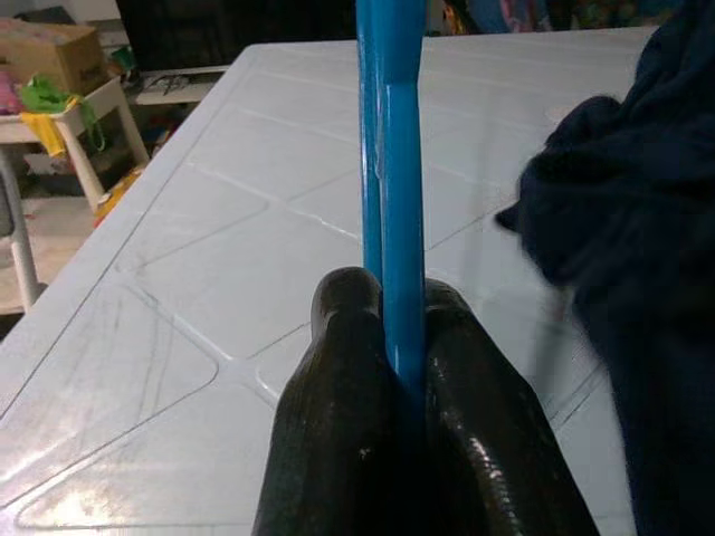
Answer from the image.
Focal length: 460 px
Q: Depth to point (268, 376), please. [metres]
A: 0.194
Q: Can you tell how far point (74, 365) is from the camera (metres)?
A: 0.204
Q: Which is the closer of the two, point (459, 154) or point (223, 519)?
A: point (223, 519)
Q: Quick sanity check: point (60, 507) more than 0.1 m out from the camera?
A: Yep.
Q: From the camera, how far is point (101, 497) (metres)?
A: 0.157
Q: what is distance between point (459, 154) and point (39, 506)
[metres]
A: 0.321
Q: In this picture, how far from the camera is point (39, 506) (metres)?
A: 0.156
